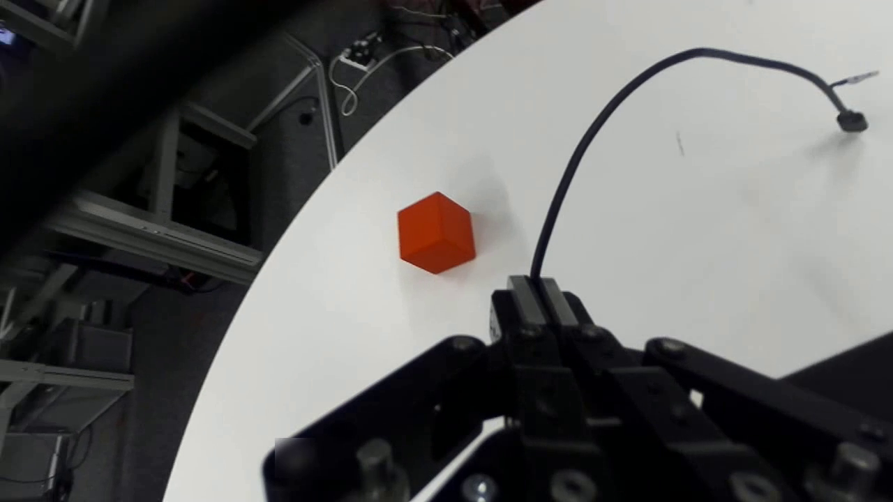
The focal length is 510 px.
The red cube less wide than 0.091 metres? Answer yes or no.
Yes
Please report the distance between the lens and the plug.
0.308 metres
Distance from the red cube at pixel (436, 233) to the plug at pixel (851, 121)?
0.296 metres
